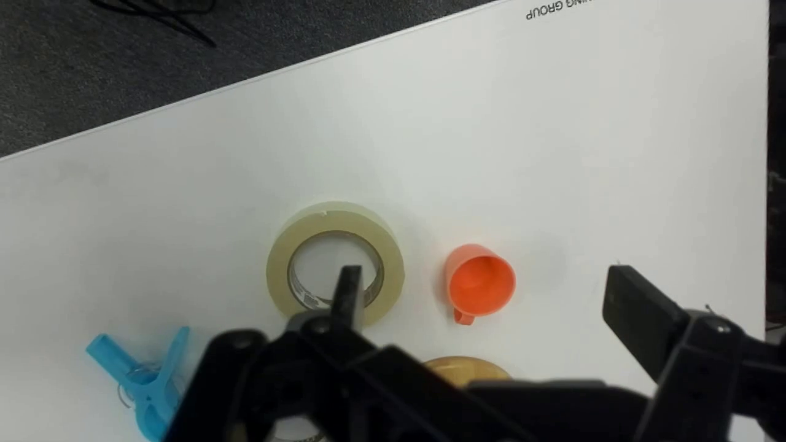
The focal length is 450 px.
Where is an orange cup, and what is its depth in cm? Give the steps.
Pixel: (479, 274)
Endpoints: (469, 244), (489, 314)
Apparent size = √((489 - 469)² + (314 - 244)²) = 73 px
Real size ≈ 6.4 cm
Depth = focal length · real size / apparent size = 450 · 6.4 / 73 = 39.5 cm
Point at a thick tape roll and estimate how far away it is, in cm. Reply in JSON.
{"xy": [334, 218], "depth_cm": 36.6}
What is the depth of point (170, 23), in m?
1.010
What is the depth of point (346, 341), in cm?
10.8
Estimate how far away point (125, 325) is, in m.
0.407
